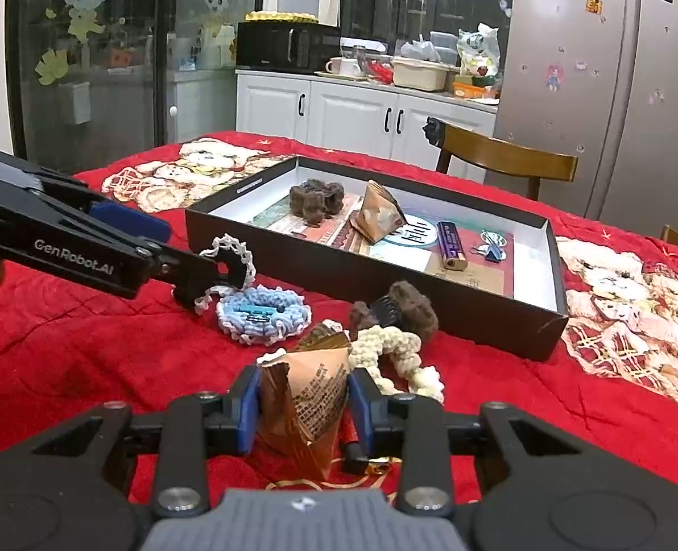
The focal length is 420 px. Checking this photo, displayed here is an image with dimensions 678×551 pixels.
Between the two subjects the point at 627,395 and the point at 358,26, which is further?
the point at 358,26

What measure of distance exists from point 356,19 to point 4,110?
6.275 ft

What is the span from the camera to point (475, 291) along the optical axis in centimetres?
27.9

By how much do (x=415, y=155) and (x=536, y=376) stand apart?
5.585 ft

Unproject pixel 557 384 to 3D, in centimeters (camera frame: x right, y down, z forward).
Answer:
(15.4, 7.5, 26.1)

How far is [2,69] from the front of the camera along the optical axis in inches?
37.70

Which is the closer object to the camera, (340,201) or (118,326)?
(118,326)

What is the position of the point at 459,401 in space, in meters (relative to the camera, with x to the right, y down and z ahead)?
(0.075, 0.076, 0.244)

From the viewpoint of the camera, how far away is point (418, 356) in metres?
0.252

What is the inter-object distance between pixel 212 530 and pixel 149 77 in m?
2.102

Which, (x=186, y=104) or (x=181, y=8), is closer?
(x=181, y=8)

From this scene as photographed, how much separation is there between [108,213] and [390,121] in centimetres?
176.8

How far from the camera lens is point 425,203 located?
19.01 inches

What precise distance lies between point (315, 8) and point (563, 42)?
1537 millimetres

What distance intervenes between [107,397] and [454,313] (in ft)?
0.764

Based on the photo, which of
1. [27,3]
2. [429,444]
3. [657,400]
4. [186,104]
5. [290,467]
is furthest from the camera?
[186,104]

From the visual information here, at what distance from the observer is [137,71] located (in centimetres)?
162.2

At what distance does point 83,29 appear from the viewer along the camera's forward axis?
1266 millimetres

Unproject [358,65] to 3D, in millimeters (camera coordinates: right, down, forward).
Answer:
(111, -1027, 1895)

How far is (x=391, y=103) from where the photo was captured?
178.9 centimetres

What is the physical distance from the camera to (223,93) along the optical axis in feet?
7.110

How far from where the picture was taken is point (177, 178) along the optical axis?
534 millimetres

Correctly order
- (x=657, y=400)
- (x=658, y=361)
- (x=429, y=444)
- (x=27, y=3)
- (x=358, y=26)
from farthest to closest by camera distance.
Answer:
(x=358, y=26) → (x=27, y=3) → (x=658, y=361) → (x=657, y=400) → (x=429, y=444)
